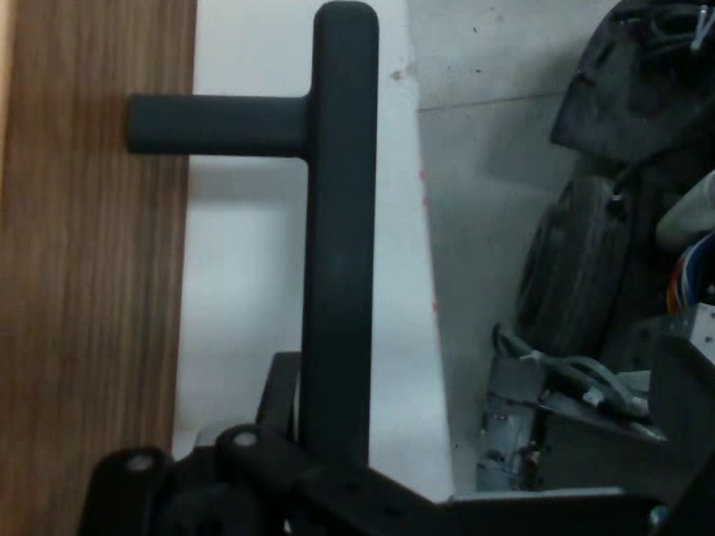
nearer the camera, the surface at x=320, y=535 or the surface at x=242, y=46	the surface at x=320, y=535
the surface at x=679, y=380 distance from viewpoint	16.5 cm
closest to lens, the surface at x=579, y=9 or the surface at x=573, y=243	the surface at x=573, y=243
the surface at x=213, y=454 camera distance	13.5 cm
